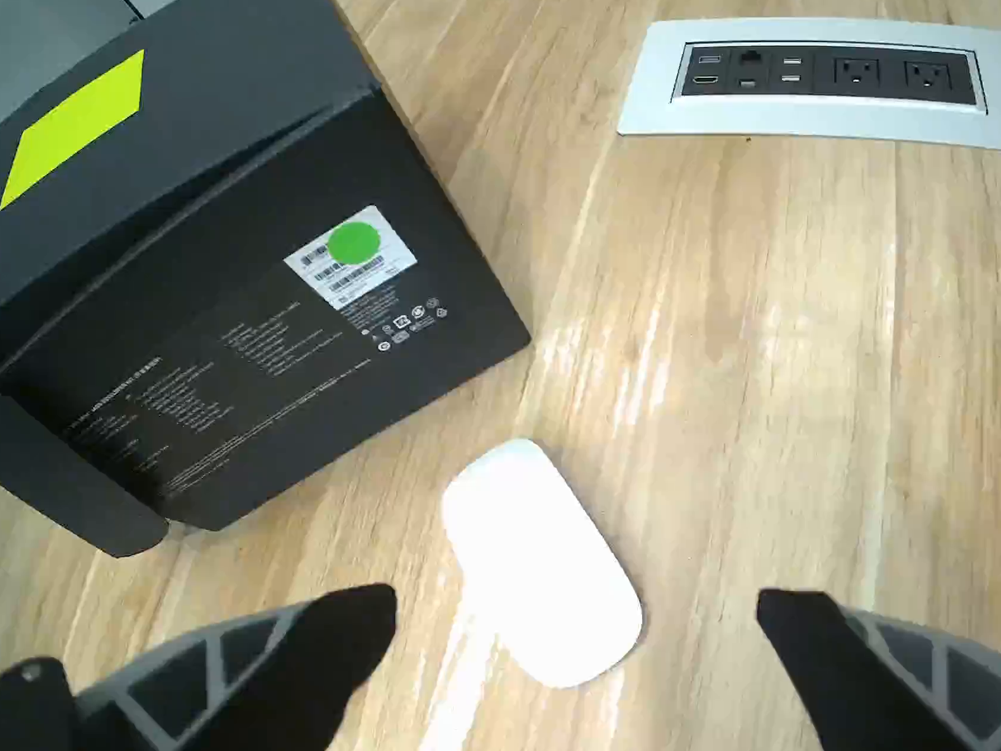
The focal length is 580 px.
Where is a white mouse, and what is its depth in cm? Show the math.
Position in the image: (546, 577)
Opposite edges: (466, 468), (605, 669)
Span in the image = sqrt((605 - 466)^2 + (669 - 468)^2) = 244 px
True span: about 11.2 cm
Distance from the camera = focal length * true span / span in the image = 580 * 11.2 / 244 = 26.6 cm
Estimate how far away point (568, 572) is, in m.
0.245
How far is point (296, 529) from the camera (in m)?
0.298
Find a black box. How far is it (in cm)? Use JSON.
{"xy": [208, 266], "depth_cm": 18.0}
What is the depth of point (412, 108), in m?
0.416
